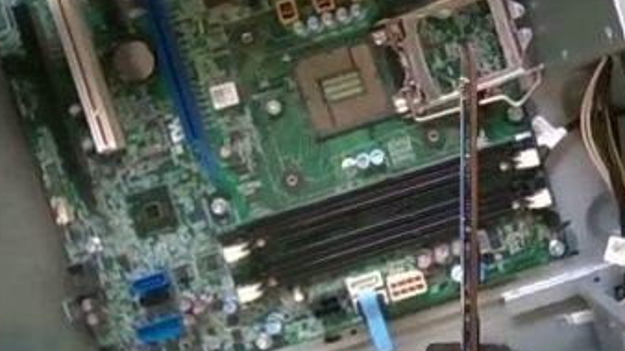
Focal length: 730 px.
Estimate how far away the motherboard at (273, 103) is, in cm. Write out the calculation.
Actual span ≈ 25.0 cm
Edge pixels: (41, 170), (528, 31)
Span in pixels = sqrt((528 - 41)^2 + (170 - 31)^2) = 506 px
Depth = focal length * actual span / span in pixels = 730 * 25.0 / 506 = 36.1 cm
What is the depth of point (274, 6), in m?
0.365
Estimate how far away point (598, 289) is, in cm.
35.1
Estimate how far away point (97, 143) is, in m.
0.350
